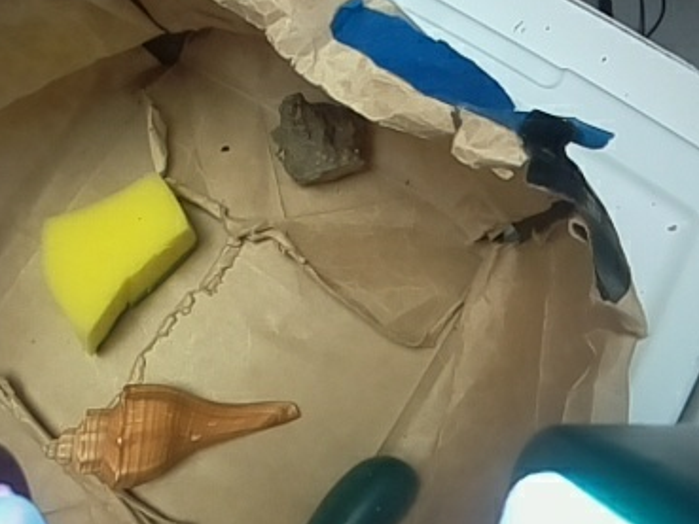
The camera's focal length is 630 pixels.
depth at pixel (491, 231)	23.5 cm
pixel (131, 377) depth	22.7 cm
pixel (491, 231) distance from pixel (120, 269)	13.3 cm
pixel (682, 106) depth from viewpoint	29.6 cm
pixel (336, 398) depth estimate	23.6 cm
